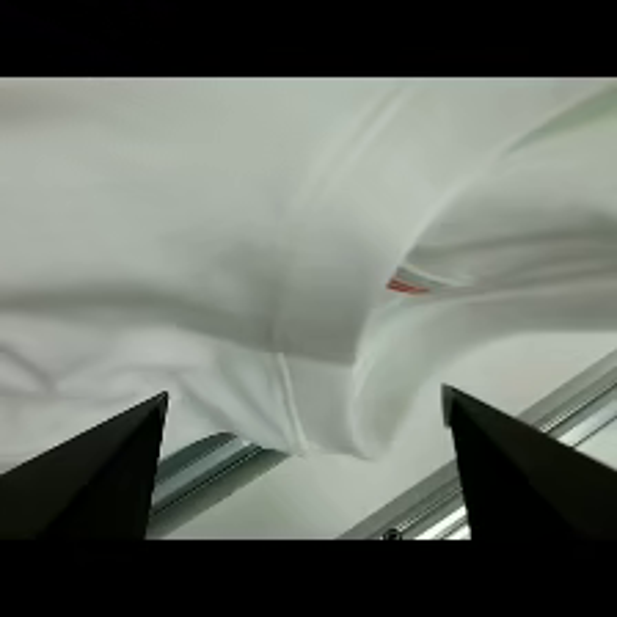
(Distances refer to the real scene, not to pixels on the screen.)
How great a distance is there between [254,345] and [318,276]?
0.138 ft

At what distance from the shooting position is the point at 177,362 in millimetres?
287

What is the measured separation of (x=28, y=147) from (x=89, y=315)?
0.224 feet

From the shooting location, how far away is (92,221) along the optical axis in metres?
0.259

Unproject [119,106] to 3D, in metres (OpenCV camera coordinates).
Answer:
(-0.064, -0.081, 0.251)

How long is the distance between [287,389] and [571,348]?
0.546 ft

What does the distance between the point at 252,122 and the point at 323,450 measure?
0.162 m

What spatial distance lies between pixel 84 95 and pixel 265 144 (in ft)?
0.240

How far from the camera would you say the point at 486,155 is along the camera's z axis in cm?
31.0

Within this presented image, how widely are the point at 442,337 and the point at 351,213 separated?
0.283 feet

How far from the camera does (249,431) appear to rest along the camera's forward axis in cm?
31.2

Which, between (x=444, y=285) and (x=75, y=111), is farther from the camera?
(x=444, y=285)

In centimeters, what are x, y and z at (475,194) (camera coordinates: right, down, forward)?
(8.9, -5.9, 31.4)

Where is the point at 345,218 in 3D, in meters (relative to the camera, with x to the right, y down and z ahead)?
(0.025, -0.044, 0.295)

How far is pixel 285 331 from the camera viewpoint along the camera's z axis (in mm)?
302

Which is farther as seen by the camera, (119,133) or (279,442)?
(279,442)

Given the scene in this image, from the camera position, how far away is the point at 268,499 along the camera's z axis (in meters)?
0.331

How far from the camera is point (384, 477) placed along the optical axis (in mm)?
349

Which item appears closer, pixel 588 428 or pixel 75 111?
pixel 75 111

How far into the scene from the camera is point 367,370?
1.072 feet

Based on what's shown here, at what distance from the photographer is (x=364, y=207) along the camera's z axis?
0.296 meters
